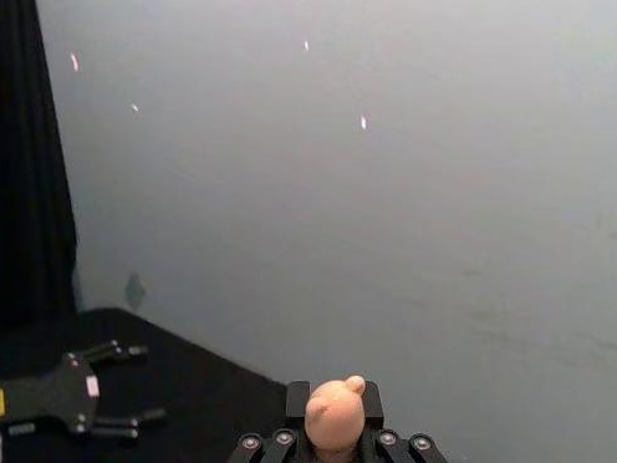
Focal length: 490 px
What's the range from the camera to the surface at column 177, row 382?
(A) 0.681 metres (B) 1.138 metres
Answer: A
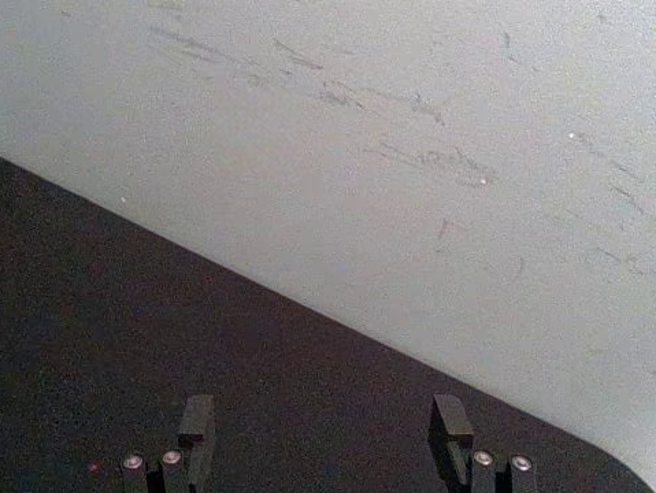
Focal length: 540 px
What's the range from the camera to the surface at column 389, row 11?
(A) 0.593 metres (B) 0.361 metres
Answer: B
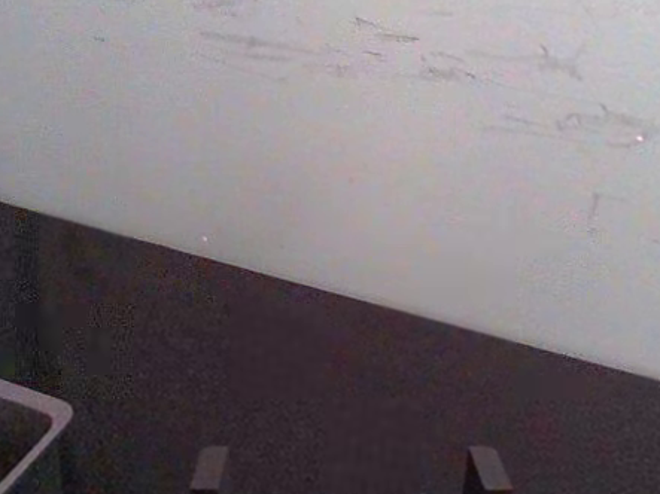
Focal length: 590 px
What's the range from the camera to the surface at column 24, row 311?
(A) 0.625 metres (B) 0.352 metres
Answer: B
